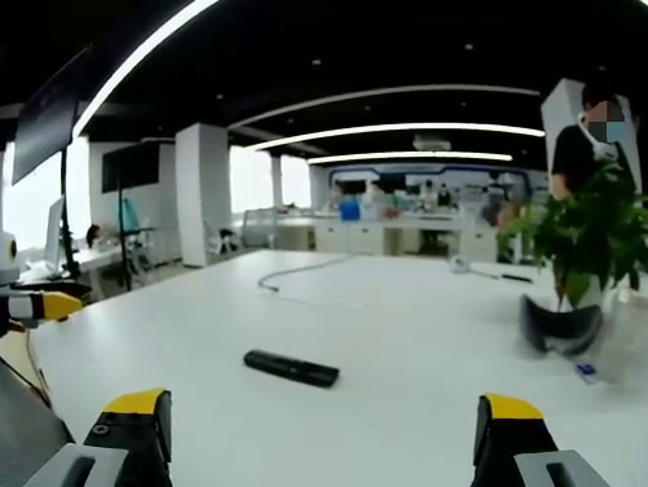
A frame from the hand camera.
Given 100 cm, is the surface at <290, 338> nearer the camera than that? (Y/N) Y
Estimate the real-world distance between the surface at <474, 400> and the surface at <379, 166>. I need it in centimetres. about 552.3 cm
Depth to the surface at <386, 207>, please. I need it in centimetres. about 367.6 cm
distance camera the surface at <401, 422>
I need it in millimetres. about 251 mm
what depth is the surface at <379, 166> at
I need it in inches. about 212.8 in
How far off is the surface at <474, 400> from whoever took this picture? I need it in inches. about 10.4 in
